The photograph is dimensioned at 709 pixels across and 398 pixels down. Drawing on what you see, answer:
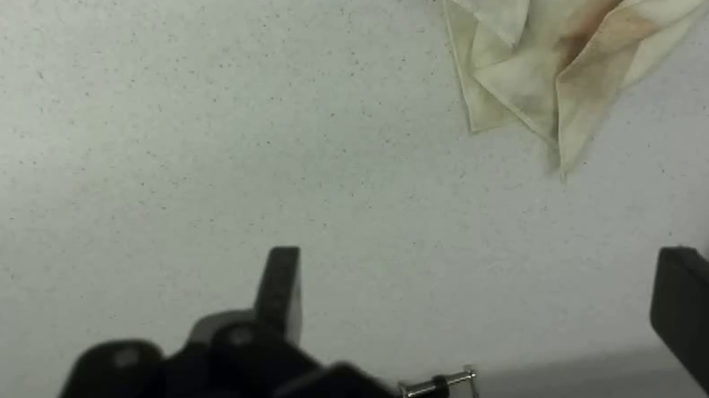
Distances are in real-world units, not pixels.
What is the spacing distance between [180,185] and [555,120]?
31.5 centimetres

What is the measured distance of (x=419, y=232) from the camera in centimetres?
59.9

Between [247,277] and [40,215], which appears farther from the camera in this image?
[247,277]

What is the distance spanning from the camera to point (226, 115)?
513 millimetres

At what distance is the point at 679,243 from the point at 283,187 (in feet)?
1.268

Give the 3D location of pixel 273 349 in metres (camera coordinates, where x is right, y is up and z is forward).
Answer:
(-0.014, -0.026, 0.112)

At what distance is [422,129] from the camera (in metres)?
0.537

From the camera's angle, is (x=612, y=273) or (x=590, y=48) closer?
(x=590, y=48)

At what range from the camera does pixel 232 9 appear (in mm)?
468

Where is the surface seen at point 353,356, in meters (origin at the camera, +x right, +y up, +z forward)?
(-0.002, -0.162, 0.680)

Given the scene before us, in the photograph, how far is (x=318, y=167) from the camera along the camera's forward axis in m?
0.548

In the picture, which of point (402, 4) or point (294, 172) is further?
point (294, 172)

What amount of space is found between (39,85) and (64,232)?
136mm

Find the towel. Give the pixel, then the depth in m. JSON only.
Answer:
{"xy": [551, 14], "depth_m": 0.493}

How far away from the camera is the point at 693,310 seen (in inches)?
5.59

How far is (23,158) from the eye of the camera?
1.689 feet

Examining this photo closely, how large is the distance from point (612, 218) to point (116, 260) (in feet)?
1.484

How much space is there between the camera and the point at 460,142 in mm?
549
